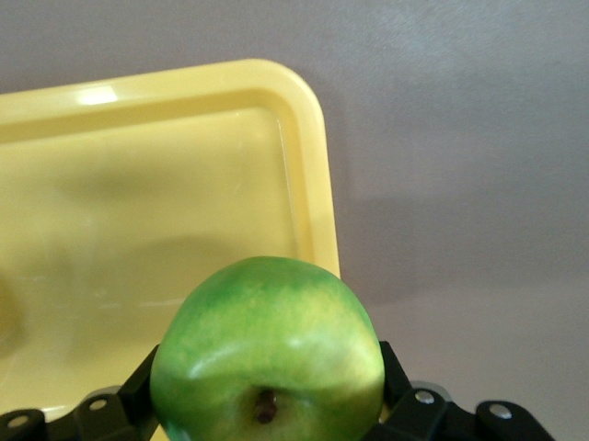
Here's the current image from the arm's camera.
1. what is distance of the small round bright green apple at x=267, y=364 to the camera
10.4 centimetres
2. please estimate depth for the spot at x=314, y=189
20.0 centimetres
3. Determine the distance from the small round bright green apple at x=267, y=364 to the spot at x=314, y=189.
11.4 centimetres
